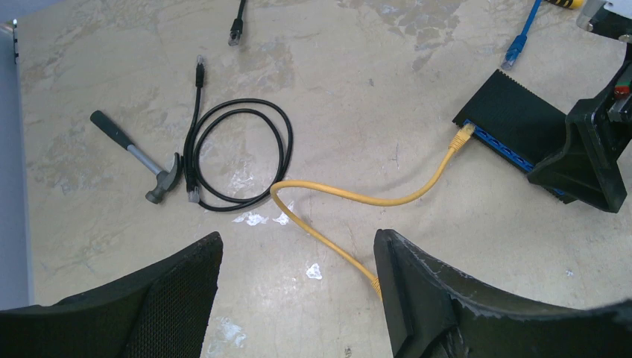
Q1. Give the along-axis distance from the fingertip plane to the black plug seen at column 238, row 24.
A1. ~0.355 m

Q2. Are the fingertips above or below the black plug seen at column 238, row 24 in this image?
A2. below

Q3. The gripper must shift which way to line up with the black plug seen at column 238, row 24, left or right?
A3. left

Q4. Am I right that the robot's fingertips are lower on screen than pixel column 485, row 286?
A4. no

